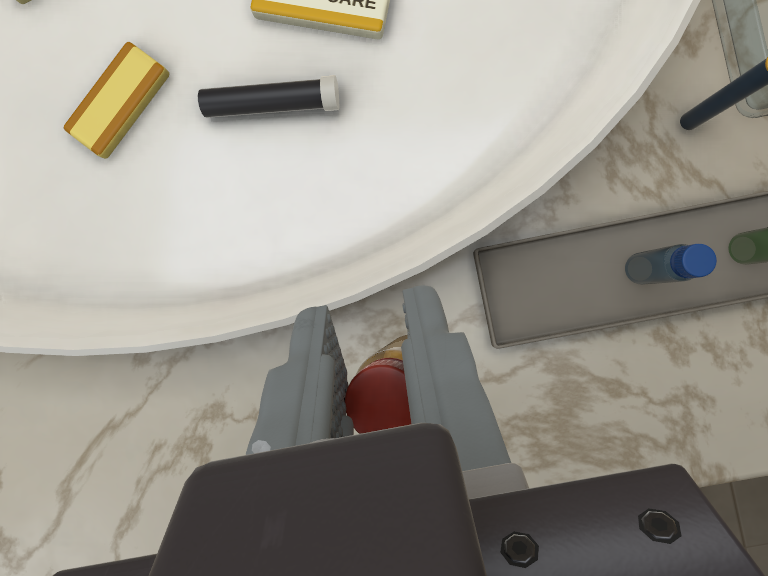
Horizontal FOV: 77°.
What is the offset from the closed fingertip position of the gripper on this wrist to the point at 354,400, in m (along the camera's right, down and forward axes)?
(-0.006, 0.019, -0.012)

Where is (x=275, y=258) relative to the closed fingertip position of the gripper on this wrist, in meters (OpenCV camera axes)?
(-0.094, -0.041, 0.274)

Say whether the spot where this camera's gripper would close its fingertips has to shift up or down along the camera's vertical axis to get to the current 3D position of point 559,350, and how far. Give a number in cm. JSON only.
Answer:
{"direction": "down", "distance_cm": 4.1}

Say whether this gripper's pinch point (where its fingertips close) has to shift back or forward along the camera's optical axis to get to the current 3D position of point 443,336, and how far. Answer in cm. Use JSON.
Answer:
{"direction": "back", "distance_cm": 3.5}

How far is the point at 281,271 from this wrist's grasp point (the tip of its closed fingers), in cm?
28.6

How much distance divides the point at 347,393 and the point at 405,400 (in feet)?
0.058

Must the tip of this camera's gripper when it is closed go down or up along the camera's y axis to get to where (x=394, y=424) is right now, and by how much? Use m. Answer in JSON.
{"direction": "down", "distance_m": 0.026}

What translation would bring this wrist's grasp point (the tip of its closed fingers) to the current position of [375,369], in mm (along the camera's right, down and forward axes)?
(1, 10, -13)

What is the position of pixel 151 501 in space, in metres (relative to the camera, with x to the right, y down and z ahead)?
(-0.213, 0.196, 0.441)

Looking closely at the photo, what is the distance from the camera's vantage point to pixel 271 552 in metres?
0.044

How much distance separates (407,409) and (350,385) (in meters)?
0.019

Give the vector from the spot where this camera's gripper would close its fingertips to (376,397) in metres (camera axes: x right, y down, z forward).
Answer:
(0.001, 0.018, -0.013)

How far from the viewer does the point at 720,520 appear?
0.197ft

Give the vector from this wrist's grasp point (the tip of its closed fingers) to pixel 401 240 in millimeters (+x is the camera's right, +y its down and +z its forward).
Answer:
(18, -55, 256)

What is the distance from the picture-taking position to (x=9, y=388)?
1.477 feet

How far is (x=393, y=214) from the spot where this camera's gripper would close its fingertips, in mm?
281

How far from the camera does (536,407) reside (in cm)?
42.8

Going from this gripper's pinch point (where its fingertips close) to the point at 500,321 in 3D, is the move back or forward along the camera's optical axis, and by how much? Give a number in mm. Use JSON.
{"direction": "forward", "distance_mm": 270}

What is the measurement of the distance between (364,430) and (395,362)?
0.023 meters

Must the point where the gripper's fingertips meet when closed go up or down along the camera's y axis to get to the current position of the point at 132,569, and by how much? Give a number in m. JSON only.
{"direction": "down", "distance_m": 0.027}
